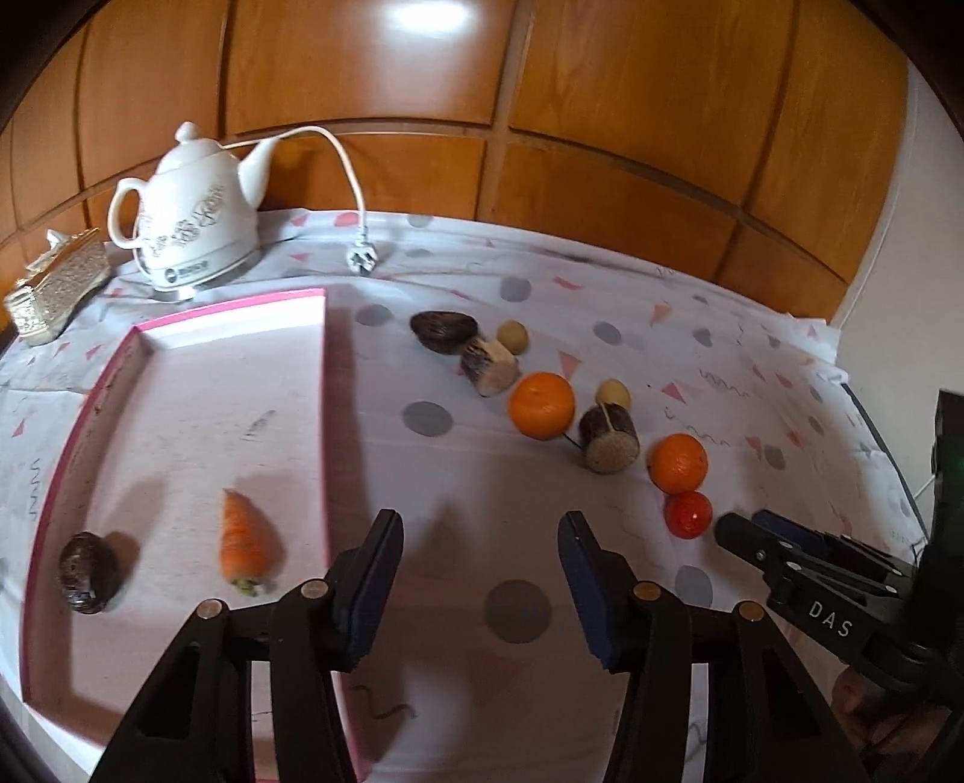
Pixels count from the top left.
Q1. Is the white kettle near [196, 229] more or less of a hazard to an arm working on the left side of the view than to one on the right?
A1. more

Q2. Suppose the camera faces due south. Is the white kettle on the west or east side of the dark round wrinkled fruit near [443, 332]?
A2. east

Q3. If a grayscale depth render shows close things white and distant things black, which would be whiter, the white kettle or the carrot?
A3. the carrot

Q4. In a mirror-image copy of this photo, is the dark round wrinkled fruit near [443, 332] to the left or right of the carrot?
A4. left

Q5. If the two objects were actually the same size, which would look smaller in the image, the white kettle or the carrot?
A5. the white kettle

Q6. If the image is covered over from the bottom upward, is the carrot hidden before the white kettle?
A6. yes

